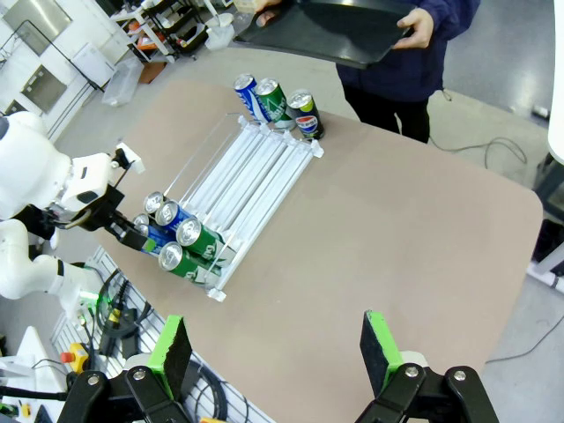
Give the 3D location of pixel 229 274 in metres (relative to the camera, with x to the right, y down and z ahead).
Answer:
(-0.106, 0.113, 0.625)

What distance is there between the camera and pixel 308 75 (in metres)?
2.118

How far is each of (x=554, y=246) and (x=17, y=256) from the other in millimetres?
1973

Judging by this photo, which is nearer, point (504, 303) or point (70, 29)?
point (504, 303)

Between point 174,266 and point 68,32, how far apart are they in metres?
4.152

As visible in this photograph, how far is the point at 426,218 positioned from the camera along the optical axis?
534mm

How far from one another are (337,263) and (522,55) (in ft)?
7.261

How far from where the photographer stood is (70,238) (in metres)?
2.449

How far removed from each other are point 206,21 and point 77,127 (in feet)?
6.727

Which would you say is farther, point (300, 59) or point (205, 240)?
point (300, 59)

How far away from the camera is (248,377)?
0.528m

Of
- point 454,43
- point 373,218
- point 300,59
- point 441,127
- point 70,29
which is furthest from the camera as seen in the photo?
point 70,29

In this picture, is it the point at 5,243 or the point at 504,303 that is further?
the point at 5,243

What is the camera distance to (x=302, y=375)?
498 millimetres

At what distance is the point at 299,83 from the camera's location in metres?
2.119

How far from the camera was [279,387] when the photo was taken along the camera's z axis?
502mm

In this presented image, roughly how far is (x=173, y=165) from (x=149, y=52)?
10.881 feet

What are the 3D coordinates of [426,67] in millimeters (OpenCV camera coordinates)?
(382, -401, 729)

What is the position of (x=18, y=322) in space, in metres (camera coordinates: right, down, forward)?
(-2.737, 1.083, 2.375)

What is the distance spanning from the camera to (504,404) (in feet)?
3.178

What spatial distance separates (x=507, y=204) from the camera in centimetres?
48.5

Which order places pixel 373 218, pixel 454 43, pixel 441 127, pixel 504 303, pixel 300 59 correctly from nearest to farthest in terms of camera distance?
pixel 504 303
pixel 373 218
pixel 441 127
pixel 454 43
pixel 300 59

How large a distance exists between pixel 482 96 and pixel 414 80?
3.926 ft
